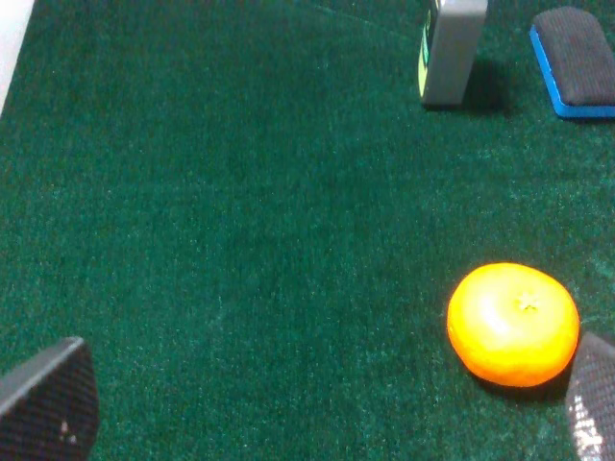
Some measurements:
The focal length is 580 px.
Input: Farther one, the point at (505, 24) or the orange @ (515, 322)?
Output: point at (505, 24)
Input: Which is nearest the camera out of the point at (436, 47) and the point at (271, 414)?
Output: point at (271, 414)
Input: Which is closer: the point at (586, 71), the point at (359, 425)?
Output: point at (359, 425)
Input: How far apart, point to point, are the point at (436, 47) and the orange @ (515, 322), in mm?
Output: 224
Input: How far apart, point to point, are the point at (359, 425) and the point at (586, 71), in mm?
Output: 343
Input: What is the depth value of the point at (119, 266), in mm?
Output: 418
Input: Estimate the camera's range to the point at (309, 248). Report lengths in mm.
Output: 423
